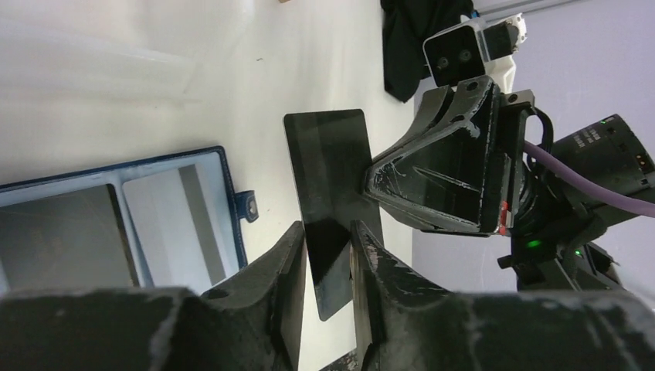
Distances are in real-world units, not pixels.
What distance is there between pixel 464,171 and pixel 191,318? A straight line from pixel 464,171 to pixel 191,318 would be 0.195 meters long.
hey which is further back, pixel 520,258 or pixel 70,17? Looking at pixel 520,258 and pixel 70,17, the one further back is pixel 520,258.
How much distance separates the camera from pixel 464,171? In this image, the depth of pixel 464,171 is roughly 0.205 meters.
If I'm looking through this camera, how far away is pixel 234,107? Pixel 234,107 sits 0.274 meters from the camera.
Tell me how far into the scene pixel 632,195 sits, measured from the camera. The picture puts pixel 632,195 at a depth of 0.229 meters.
